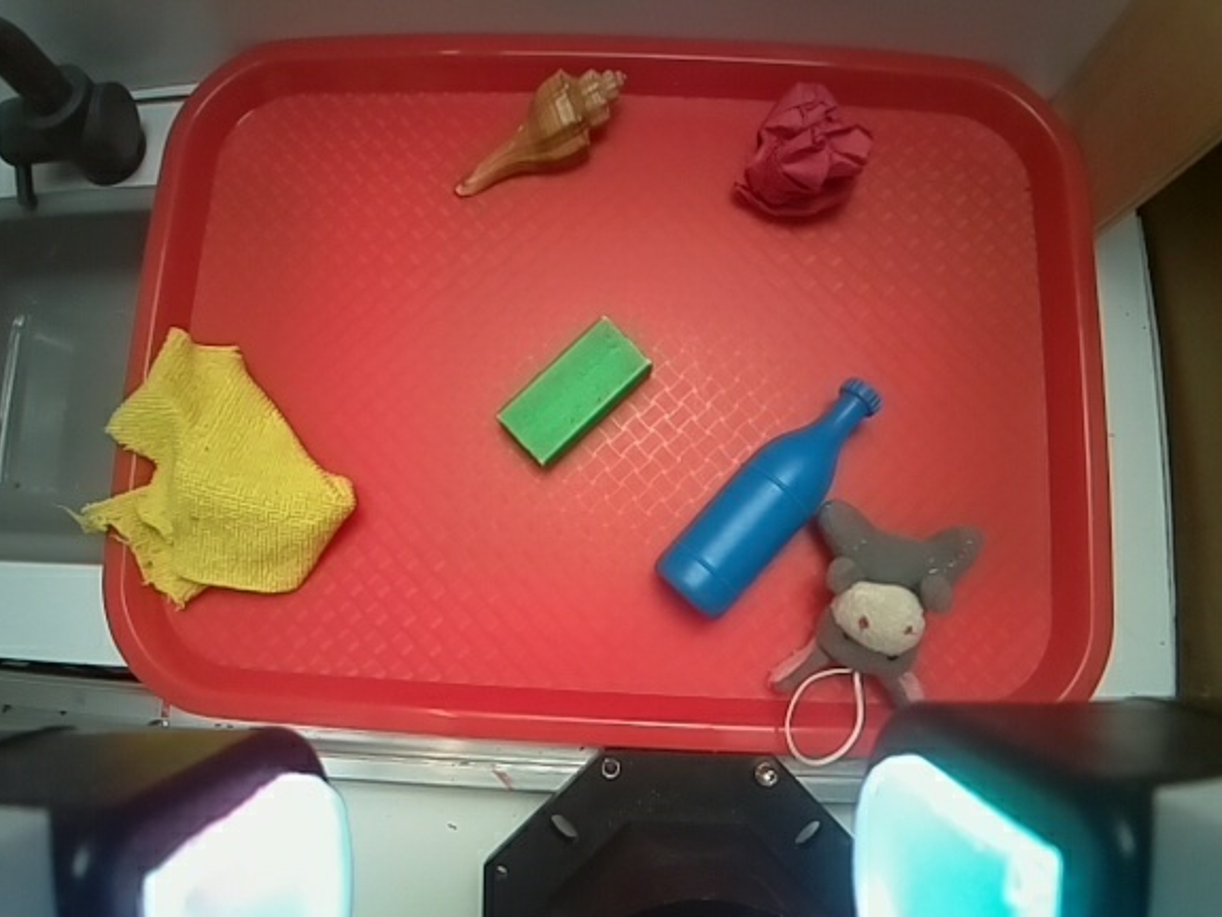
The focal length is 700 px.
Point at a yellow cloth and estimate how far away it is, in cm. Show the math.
Location: (238, 510)
Edge pixels: (150, 583), (272, 404)
Span in pixels = sqrt((272 - 150)^2 + (583 - 404)^2) = 217 px
Actual span ≈ 8.9 cm
Distance = focal length * actual span / span in pixels = 700 * 8.9 / 217 = 28.7 cm
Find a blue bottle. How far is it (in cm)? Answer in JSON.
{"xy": [775, 493], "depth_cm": 26.3}
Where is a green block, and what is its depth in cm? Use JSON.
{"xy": [601, 366], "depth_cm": 28.2}
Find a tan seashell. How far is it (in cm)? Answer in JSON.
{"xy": [567, 107], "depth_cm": 28.7}
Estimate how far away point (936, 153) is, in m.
0.301
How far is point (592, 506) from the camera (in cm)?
28.7
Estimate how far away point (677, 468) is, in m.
0.289
